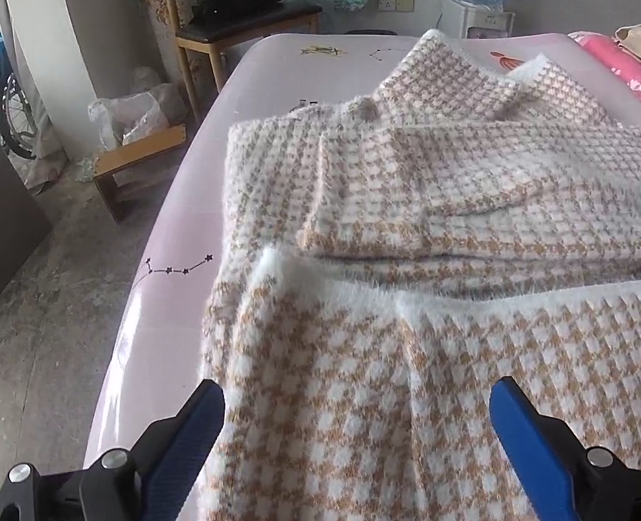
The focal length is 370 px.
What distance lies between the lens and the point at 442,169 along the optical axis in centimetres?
24.3

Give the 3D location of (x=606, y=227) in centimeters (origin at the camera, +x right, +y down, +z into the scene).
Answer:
(17.8, -2.4, 18.4)

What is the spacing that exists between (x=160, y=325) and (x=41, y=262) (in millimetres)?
1122

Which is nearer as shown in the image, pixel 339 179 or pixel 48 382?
pixel 339 179

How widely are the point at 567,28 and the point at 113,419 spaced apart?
90.10 inches

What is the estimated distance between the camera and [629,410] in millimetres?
121

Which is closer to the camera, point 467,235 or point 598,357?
point 598,357

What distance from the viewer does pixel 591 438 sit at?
12.0cm

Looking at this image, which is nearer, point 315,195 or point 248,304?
point 248,304

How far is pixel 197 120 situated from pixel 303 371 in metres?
1.384

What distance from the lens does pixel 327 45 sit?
1.654ft

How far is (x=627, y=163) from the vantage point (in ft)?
0.780

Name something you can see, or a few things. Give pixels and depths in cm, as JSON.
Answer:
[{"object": "houndstooth sweater", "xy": [417, 360], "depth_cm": 16.1}, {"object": "bed", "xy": [271, 75], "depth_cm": 43.8}]

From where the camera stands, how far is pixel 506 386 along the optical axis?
3.76 inches

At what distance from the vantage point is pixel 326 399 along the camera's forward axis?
155 millimetres

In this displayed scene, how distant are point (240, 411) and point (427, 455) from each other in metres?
0.082

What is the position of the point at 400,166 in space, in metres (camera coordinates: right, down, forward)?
(0.051, -0.063, 0.238)

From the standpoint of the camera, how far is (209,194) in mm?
288
